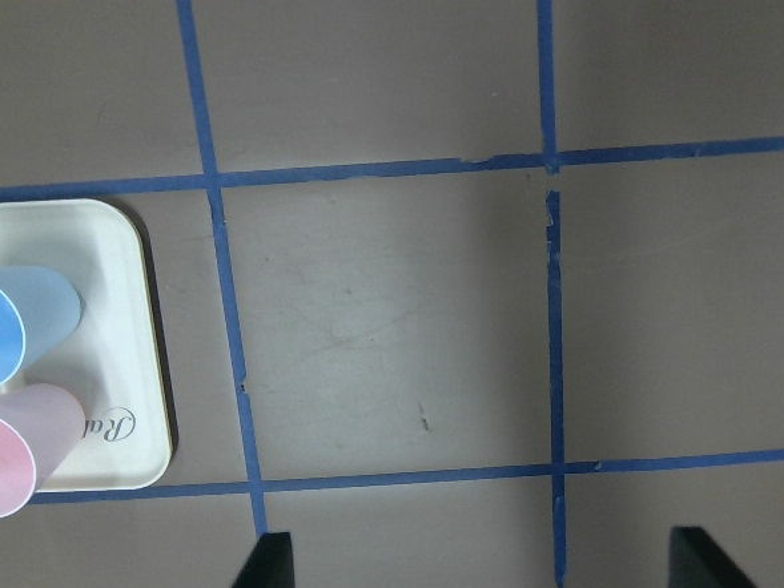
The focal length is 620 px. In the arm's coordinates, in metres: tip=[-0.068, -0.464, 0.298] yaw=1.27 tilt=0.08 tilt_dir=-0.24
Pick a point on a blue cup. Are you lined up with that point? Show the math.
Blue cup: pixel (33, 313)
Going straight down, the gripper lands at: (446, 319)
Error right in the picture: about -0.260 m
Error up in the picture: about 0.023 m
Picture right, in the arm's axes = (cos(yaw), sin(yaw)) = (cos(1.27), sin(1.27)) = (0.296, 0.955)
Picture up, in the arm's axes = (-sin(yaw), cos(yaw)) = (-0.955, 0.296)
Move = error right * picture right + error up * picture up = -0.260 * (0.296, 0.955) + 0.023 * (-0.955, 0.296) = (-0.099, -0.241) m
Goal = tip + move = (-0.068, -0.464) + (-0.099, -0.241) = (-0.167, -0.705) m
Length of the move = sqrt((-0.099)^2 + (-0.241)^2) = 0.261 m
Lined up (within 0.02 m)? 0.261 >= 0.02, so no
